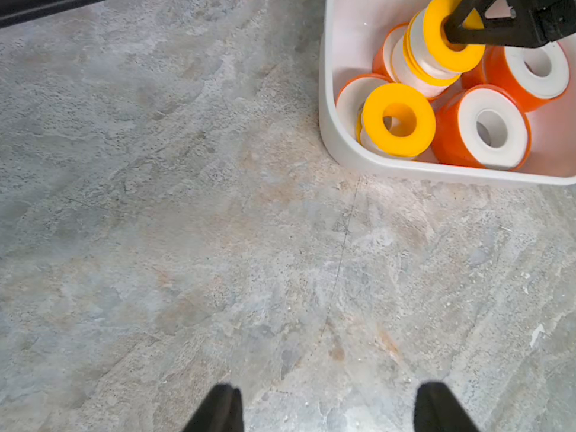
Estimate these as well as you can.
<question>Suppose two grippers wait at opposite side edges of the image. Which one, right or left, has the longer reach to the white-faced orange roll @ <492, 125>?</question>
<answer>Left.</answer>
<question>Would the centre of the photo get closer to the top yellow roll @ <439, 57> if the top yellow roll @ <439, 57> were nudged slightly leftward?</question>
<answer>Yes.</answer>
